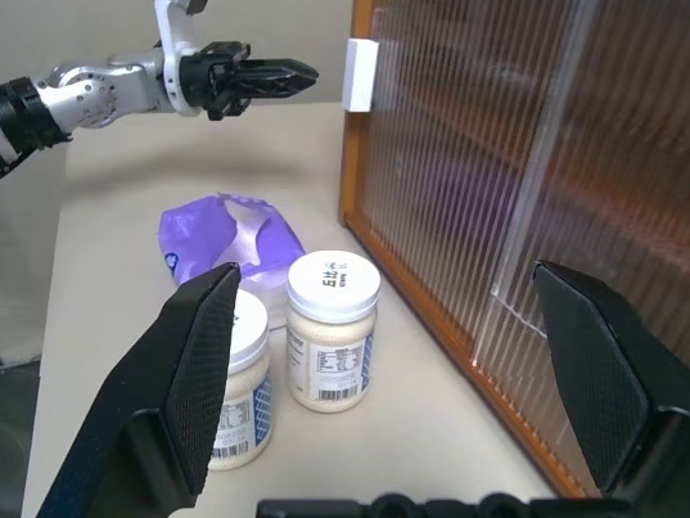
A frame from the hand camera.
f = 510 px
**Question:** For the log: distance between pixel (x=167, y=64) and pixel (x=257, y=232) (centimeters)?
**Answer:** I'd say 17.1cm.

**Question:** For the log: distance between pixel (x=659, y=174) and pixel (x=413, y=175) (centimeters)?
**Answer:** I'd say 20.0cm.

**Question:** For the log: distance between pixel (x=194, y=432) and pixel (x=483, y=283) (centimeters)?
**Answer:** I'd say 27.4cm.

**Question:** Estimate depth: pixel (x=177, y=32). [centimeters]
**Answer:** The depth is 41.0cm.

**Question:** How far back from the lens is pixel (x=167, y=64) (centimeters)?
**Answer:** 42.4cm, roughly.

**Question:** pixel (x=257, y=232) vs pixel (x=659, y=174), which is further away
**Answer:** That's pixel (x=257, y=232).

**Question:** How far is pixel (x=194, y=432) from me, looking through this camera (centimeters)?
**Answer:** 7.8cm, roughly.

